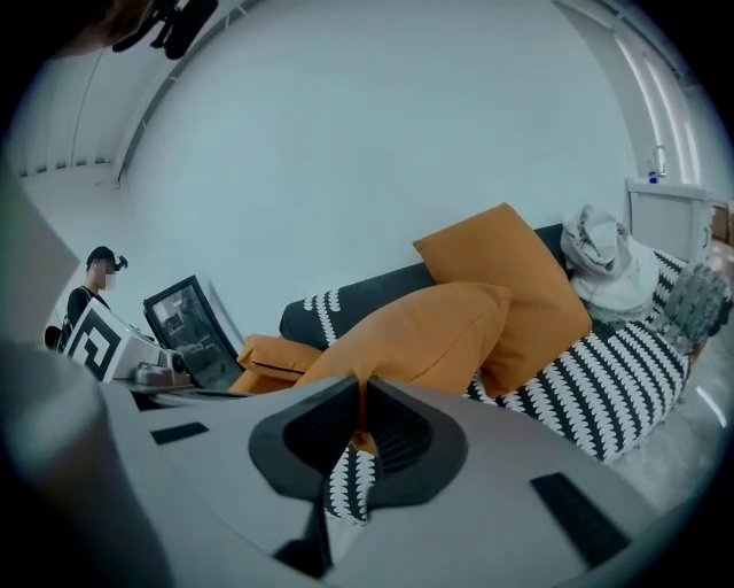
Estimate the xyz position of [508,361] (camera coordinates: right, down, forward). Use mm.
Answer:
(342, 172, 331)

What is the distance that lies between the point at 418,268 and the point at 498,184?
46.1 cm

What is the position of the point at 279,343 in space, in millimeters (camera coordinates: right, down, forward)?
(-312, 192, 563)

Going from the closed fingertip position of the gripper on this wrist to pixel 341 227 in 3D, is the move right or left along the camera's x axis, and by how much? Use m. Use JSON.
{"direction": "left", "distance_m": 0.096}

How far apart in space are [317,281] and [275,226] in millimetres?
316

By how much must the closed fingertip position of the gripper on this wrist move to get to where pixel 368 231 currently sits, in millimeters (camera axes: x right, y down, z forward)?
(14, -282, 546)

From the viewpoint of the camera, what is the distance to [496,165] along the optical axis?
1.564 ft

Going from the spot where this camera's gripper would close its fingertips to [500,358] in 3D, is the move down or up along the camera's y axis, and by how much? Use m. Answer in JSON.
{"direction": "down", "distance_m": 0.117}

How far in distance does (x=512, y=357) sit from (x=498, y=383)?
2.83 inches

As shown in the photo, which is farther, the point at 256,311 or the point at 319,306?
the point at 256,311

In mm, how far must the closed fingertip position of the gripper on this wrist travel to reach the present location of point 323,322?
643

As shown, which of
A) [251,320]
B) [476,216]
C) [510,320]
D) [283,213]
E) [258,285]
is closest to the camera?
[510,320]

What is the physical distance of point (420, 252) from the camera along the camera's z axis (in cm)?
57.6

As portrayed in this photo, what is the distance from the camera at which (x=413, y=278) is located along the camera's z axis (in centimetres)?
63.2

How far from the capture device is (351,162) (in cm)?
56.6

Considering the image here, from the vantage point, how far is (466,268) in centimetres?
45.7

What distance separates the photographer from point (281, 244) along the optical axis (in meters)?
0.727

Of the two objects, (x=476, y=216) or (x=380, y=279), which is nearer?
(x=476, y=216)

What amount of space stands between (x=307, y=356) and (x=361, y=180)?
0.686m

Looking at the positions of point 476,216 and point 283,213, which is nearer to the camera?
point 476,216

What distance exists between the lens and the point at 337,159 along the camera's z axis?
56.7 centimetres

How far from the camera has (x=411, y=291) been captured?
2.041ft

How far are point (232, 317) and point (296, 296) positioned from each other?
0.580m

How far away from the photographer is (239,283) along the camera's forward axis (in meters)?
0.848

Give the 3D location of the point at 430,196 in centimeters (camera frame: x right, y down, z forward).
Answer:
(23.4, -34.3, 56.9)

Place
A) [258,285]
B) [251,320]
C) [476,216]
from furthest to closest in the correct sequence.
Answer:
[251,320] > [258,285] > [476,216]

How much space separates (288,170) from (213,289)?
0.886 metres
